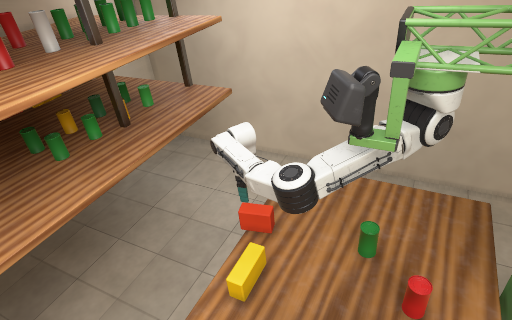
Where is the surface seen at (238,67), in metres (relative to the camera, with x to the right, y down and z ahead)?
(-0.146, -0.774, 2.780)

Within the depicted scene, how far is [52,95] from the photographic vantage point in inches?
41.21

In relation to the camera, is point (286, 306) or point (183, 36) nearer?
point (286, 306)

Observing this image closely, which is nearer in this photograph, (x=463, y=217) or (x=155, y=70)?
(x=463, y=217)

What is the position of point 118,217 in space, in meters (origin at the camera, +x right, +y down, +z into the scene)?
(-1.059, 0.443, 2.558)

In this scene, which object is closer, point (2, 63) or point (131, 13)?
point (2, 63)

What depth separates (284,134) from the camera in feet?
9.645

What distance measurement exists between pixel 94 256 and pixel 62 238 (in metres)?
0.370

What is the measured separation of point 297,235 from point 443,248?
51.5 centimetres

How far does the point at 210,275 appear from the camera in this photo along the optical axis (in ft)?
6.684

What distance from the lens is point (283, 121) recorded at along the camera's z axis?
2869 mm

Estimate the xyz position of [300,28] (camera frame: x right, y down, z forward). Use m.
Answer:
(0.317, -0.937, 2.368)

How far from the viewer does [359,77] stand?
0.636 metres

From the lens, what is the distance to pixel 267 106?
2.860 meters

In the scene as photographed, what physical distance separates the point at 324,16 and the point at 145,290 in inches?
82.70

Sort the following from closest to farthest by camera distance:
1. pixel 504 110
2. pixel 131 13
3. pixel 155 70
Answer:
pixel 131 13 → pixel 504 110 → pixel 155 70

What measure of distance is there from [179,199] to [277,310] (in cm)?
177.4

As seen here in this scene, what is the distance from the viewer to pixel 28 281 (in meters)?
2.128

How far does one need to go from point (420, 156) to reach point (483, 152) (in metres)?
0.389

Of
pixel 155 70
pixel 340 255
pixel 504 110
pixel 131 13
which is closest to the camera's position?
pixel 340 255

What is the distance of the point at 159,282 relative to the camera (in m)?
2.029

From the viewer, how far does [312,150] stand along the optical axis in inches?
114.02

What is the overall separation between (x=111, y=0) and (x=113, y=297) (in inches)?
89.01
